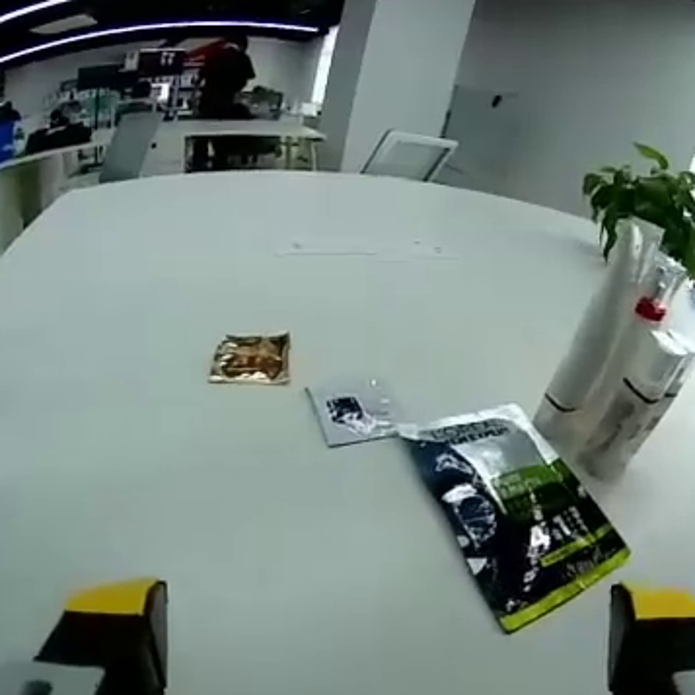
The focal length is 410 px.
I'd like to know the width of the small silvery packet at (359, 411). Answer in cm. Roughly is fine. Tell me briefly.
The small silvery packet at (359, 411): about 6 centimetres.

Quick check: how far is the small gold foil packet at (246, 359) from the small silvery packet at (359, 411), in cm? Roughly is fine. Tell me briefly.
Somewhere around 11 centimetres.

